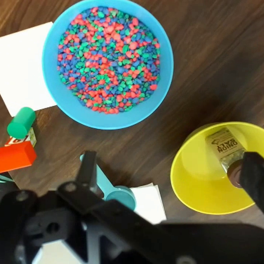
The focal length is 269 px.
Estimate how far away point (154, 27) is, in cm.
34.5
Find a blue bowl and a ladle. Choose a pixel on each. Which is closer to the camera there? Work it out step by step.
Blue bowl: at (107, 122), depth: about 40.2 cm
Ladle: at (102, 180), depth: about 48.8 cm
Comparison: 40.2 < 48.8
Answer: blue bowl
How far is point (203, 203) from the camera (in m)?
0.47
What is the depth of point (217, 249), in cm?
8.3
